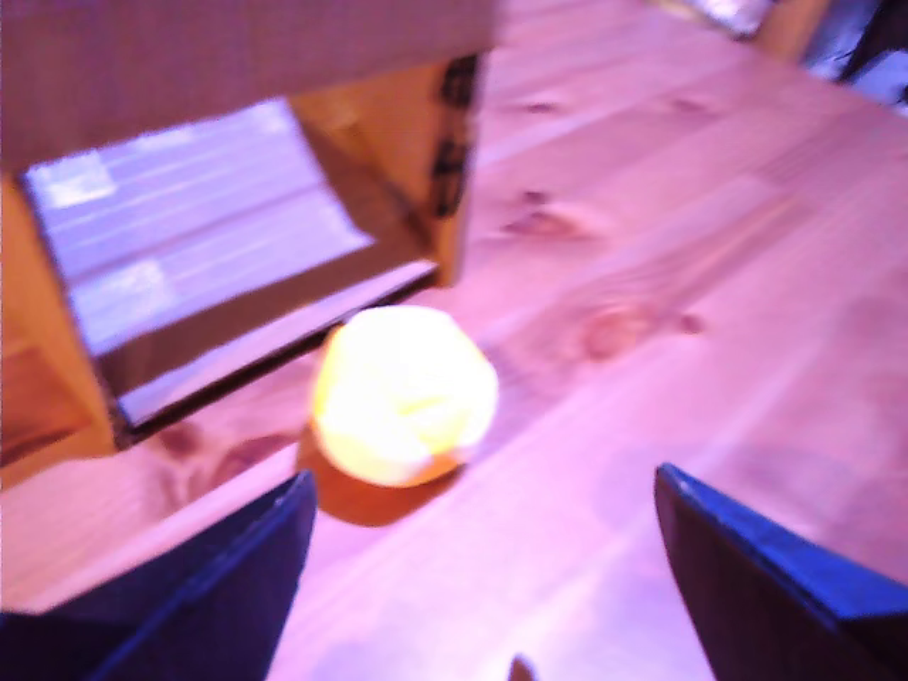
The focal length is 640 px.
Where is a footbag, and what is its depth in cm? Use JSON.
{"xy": [405, 396], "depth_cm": 18.9}
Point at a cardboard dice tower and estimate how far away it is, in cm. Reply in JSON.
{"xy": [214, 58], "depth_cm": 15.6}
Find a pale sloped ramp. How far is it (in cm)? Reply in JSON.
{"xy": [186, 229], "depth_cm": 26.4}
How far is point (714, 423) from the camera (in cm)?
24.2
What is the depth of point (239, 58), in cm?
16.0
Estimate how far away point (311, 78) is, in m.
0.178
